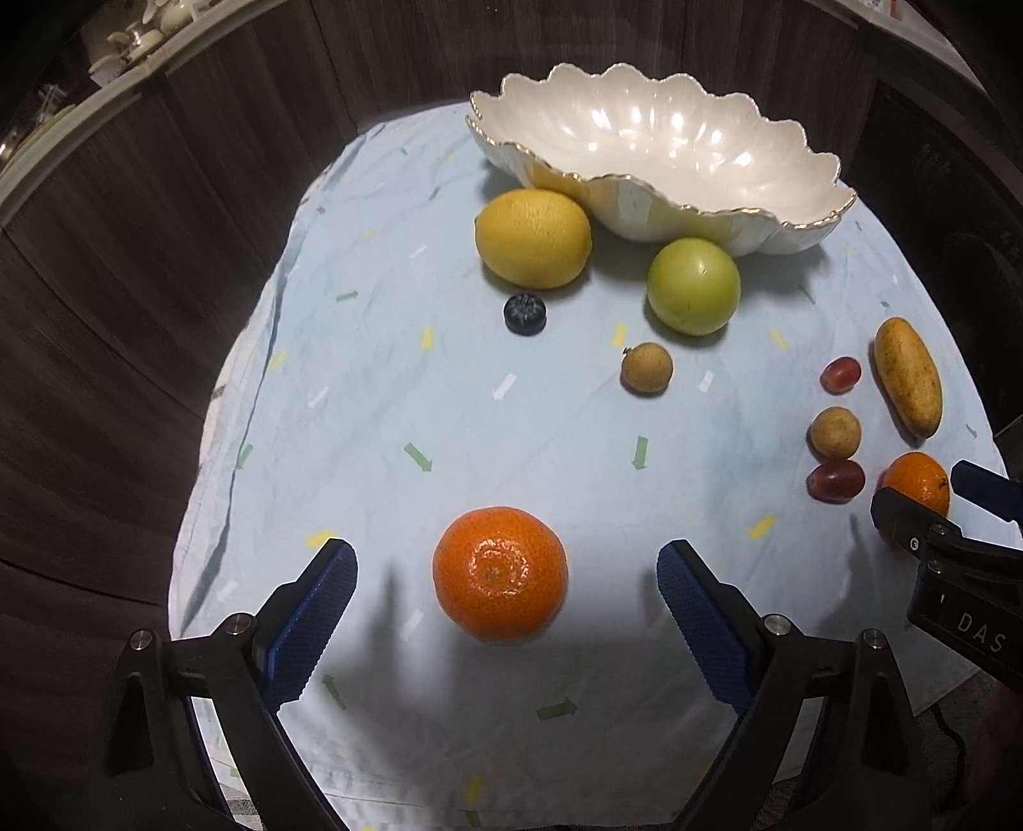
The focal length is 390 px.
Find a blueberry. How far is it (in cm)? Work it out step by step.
Location: (523, 310)
Endpoints: (504, 314), (545, 314)
Span in the image = 545 - 504 = 41 px
Real span ≈ 2.0 cm
Depth = focal length * real span / span in the image = 390 * 2.0 / 41 = 19.0 cm
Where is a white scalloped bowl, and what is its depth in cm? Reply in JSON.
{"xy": [665, 160], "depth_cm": 25.6}
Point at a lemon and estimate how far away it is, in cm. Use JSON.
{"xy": [534, 240], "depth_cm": 16.7}
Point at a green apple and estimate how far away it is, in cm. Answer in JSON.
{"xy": [690, 281], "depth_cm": 15.2}
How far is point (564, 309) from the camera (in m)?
0.195
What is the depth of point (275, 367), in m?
0.197
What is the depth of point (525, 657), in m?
0.129
